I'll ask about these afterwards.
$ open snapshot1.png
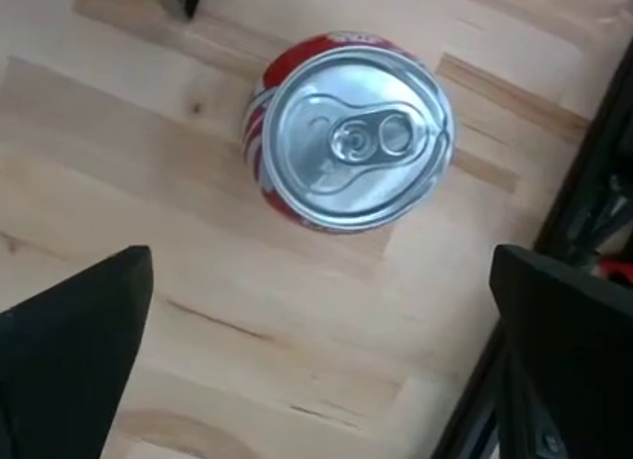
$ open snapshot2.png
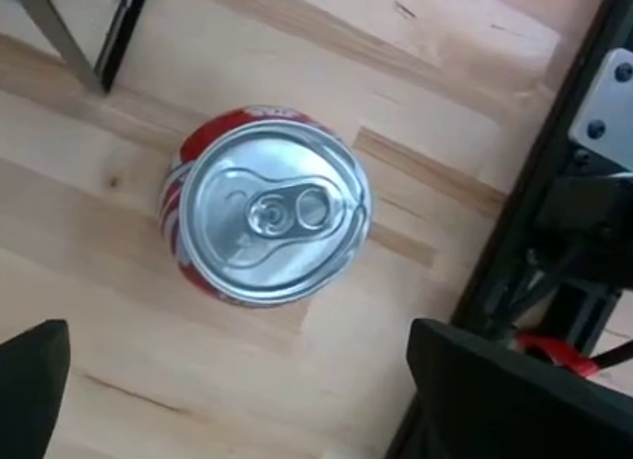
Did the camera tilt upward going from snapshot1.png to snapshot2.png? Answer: Yes.
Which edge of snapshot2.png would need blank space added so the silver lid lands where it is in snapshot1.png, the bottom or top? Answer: Bottom.
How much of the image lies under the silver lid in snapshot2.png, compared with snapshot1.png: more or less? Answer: Less.
